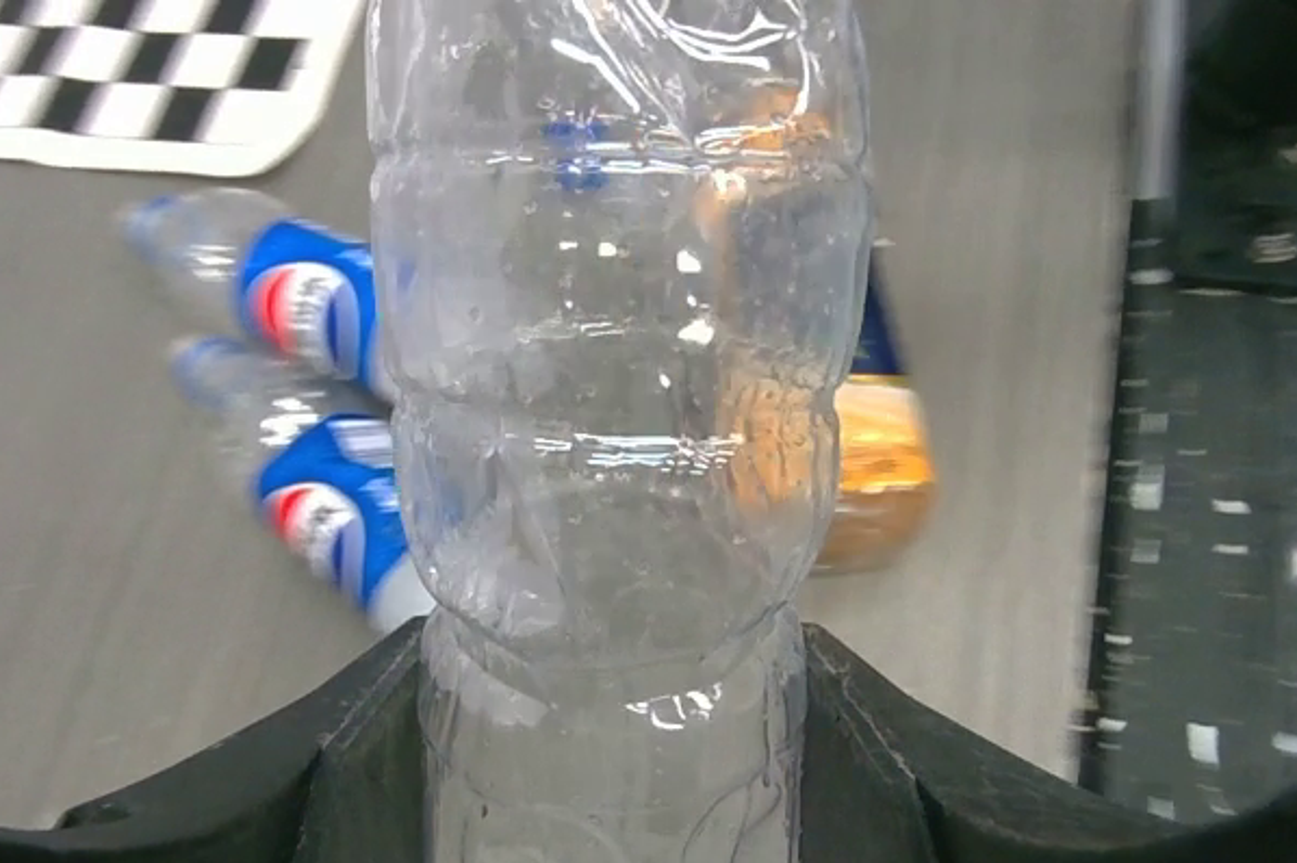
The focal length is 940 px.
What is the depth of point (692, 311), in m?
0.10
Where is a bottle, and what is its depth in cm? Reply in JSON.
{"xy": [614, 434], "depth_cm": 10.4}
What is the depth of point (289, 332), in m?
0.38
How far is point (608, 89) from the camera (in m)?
0.10
